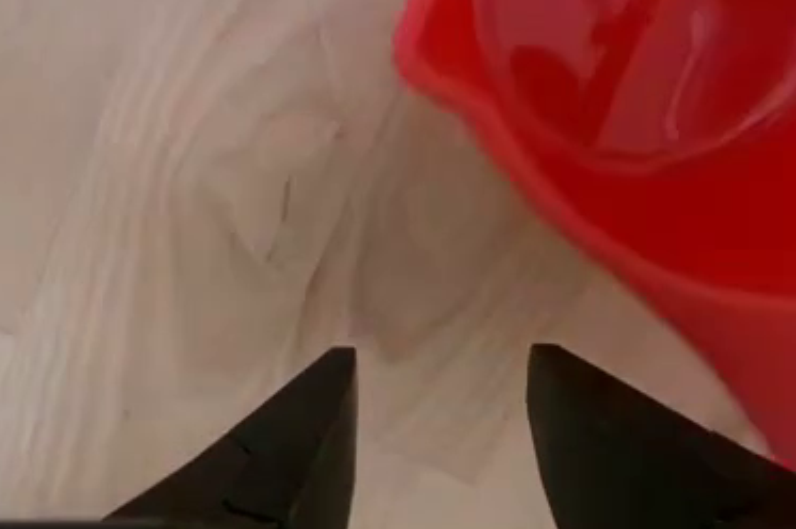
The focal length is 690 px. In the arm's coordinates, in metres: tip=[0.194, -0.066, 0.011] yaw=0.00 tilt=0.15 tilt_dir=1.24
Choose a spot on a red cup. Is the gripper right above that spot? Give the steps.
Red cup: pixel (737, 54)
Spot straight below the gripper: (426, 339)
Error right in the picture ≈ 0.056 m
Error up in the picture ≈ 0.052 m
Picture right, in the arm's axes = (cos(yaw), sin(yaw)) = (cos(0.00), sin(0.00)) = (1.000, 0.000)
Picture up, in the arm's axes = (-sin(yaw), cos(yaw)) = (0.000, 1.000)
Move = error right × picture right + error up × picture up = 0.056 × (1.000, 0.000) + 0.052 × (0.000, 1.000) = (0.056, 0.052) m
New position = tip + move = (0.194, -0.066) + (0.056, 0.052) = (0.250, -0.014) m
Distance to move = √(0.056² + 0.052²) = 0.076 m
Lined up (within 0.02 m)? 0.076 ≥ 0.02, so no
